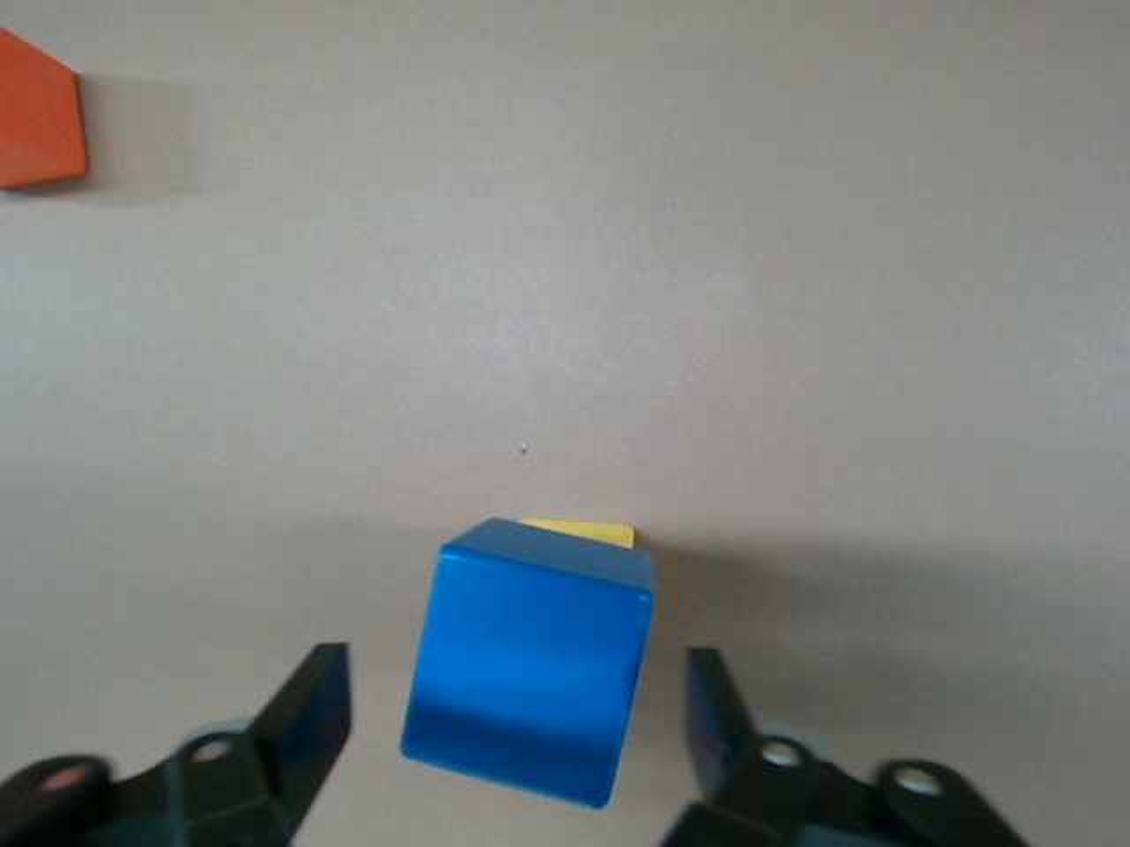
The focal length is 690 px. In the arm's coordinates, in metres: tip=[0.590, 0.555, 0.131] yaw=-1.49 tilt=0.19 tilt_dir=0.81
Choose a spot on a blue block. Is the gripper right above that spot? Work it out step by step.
Blue block: at (530, 680)
Spot straight below the gripper: (528, 667)
Offset right in the image ≈ 0.000 m
Offset up in the image ≈ -0.003 m
Image right, in the arm's axes = (cos(yaw), sin(yaw)) = (cos(-1.49), sin(-1.49)) = (0.081, -0.997)
Image up, in the arm's axes = (-sin(yaw), cos(yaw)) = (0.997, 0.081)
Move = offset right × image right + offset up × image up = 0.000 × (0.081, -0.997) + (-0.003) × (0.997, 0.081) = (-0.003, 0.000) m
New position = tip + move = (0.590, 0.555) + (-0.003, 0.000) = (0.587, 0.555) m
Distance to move = √((-0.003)² + 0.000²) = 0.003 m
Lined up (within 0.02 m)? 0.003 < 0.02, so yes
